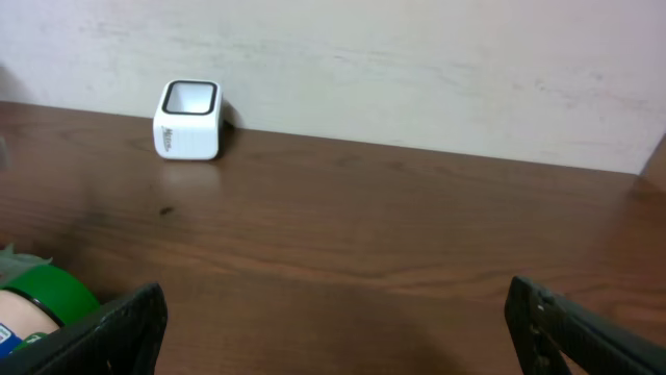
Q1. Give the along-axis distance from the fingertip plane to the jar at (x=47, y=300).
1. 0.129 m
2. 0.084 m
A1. 2

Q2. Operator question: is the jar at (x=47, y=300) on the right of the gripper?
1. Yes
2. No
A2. 2

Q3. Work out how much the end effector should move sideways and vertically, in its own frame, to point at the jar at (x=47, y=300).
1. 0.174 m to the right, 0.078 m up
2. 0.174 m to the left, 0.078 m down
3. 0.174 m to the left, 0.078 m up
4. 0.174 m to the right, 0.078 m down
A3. 2

